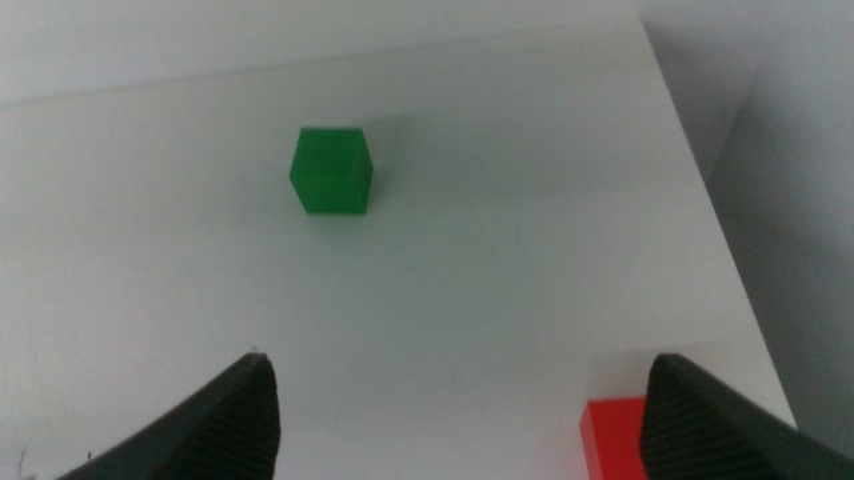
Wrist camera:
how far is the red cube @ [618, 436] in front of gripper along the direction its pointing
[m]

0.175 m.

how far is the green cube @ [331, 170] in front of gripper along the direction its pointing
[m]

0.354 m.

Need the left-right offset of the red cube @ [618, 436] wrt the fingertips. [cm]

Right by 9.8 cm.

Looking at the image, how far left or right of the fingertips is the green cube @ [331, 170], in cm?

Left by 8.2 cm.

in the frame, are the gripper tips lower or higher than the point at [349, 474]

Higher.

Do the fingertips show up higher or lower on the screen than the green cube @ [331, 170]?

Lower.

